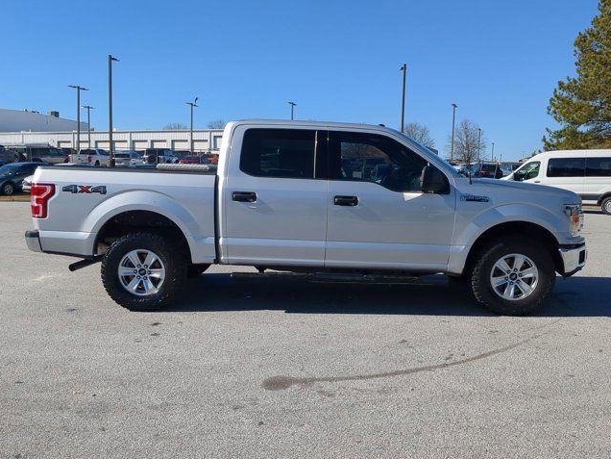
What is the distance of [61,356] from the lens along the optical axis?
181 inches

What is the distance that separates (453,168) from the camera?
5.99 meters

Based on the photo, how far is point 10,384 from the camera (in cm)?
401

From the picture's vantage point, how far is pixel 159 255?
5.85 m

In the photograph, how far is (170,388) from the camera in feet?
13.0

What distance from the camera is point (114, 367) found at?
4370mm

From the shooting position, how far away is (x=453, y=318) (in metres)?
5.88

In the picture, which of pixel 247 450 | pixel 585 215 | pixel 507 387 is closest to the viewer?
pixel 247 450

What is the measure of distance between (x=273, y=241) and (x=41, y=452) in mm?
3181

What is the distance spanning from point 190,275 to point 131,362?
2.83 m

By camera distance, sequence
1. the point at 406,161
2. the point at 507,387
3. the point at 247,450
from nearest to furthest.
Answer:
the point at 247,450 → the point at 507,387 → the point at 406,161

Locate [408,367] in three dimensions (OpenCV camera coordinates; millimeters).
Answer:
(867, 1154, 4440)

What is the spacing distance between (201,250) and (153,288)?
27.4 inches

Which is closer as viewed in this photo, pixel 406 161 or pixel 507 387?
pixel 507 387

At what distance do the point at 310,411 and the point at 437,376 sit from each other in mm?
1190

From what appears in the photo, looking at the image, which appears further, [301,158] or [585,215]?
[585,215]

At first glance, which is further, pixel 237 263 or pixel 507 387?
pixel 237 263

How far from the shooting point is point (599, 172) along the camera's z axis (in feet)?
62.9

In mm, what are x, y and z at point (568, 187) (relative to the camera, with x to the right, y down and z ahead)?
(9674, -1557, 19470)

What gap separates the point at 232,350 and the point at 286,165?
213 centimetres

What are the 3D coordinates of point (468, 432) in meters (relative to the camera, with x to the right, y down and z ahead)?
(1.04, 1.30, 3.38)

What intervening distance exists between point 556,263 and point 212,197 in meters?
3.93

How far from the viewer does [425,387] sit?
4.05 meters
